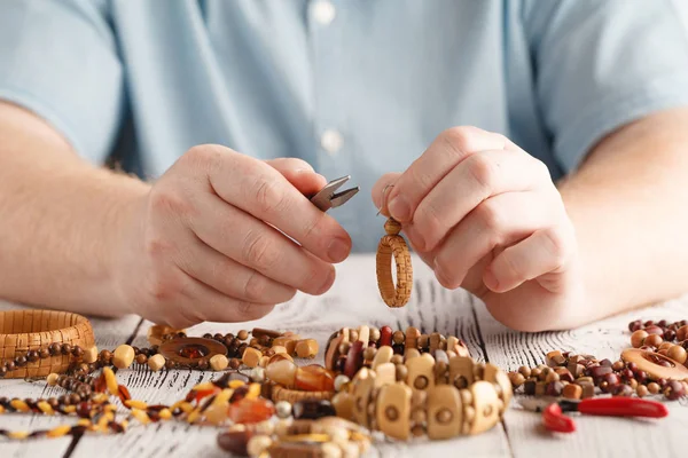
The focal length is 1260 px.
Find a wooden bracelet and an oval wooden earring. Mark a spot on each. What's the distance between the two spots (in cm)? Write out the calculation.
Wooden bracelet: at (427, 397), depth ≈ 57.9 cm
Oval wooden earring: at (400, 262), depth ≈ 70.2 cm
Offset in the image plane ≈ 5.9 cm
Depth offset = 70.2 - 57.9 = 12.3 cm
Distance = √(offset in the image plane² + depth offset²) = √(5.9² + 12.3²) = 13.6 cm
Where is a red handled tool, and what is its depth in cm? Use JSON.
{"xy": [592, 408], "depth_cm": 60.9}
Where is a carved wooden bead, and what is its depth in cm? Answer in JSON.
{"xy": [393, 410], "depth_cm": 57.4}
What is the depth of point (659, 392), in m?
0.645
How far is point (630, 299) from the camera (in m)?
0.822
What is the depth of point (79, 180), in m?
0.864
